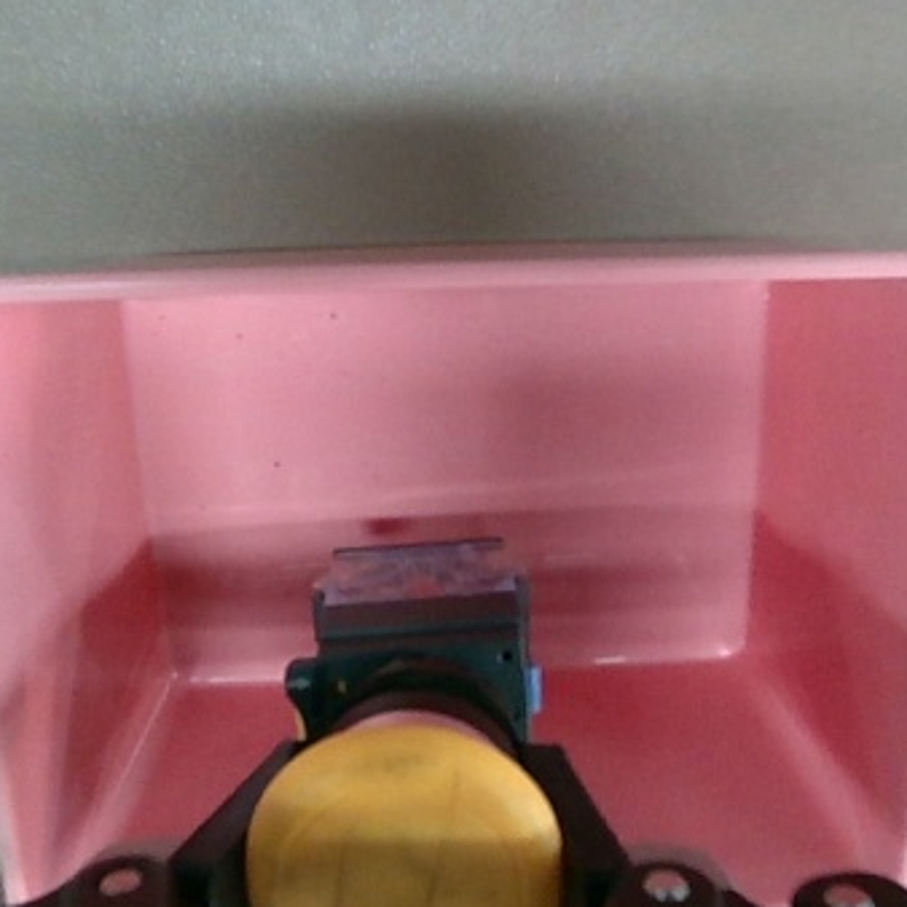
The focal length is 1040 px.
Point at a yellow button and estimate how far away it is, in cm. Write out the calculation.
Pixel: (401, 849)
Edges: (248, 872), (559, 872)
Apparent size = 559 − 248 = 311 px
Physical size ≈ 3.7 cm
Distance = focal length × physical size / apparent size = 1040 × 3.7 / 311 = 12.4 cm
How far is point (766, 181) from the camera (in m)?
0.208
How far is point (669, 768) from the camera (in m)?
0.206
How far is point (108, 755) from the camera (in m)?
0.190
